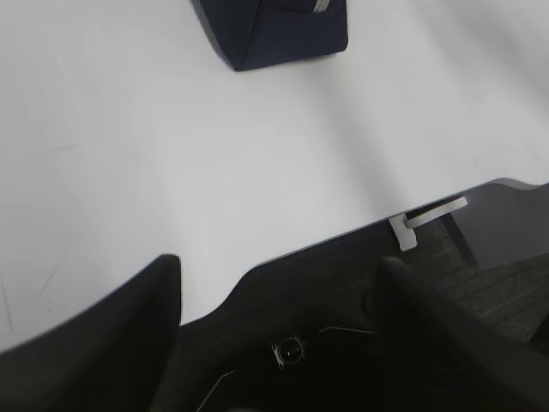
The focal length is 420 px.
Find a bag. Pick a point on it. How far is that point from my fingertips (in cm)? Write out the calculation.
Where the fingertips would meet: pixel (282, 302), depth ~ 12.0 cm
Bag: pixel (260, 33), depth ~ 39.9 cm
Forward = object depth - fingertip depth = 39.9 - 12.0 = 27.9 cm
Right of the fingertips ~ -1.6 cm
Down from the fingertips ~ -18.0 cm
Straight-line distance = sqrt(forward**2 + right**2 + down**2) = sqrt(27.9**2 + (-1.6)**2 + (-18.0)**2) = 33.2 cm
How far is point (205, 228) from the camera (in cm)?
37.7
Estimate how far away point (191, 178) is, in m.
0.39
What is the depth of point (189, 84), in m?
0.43
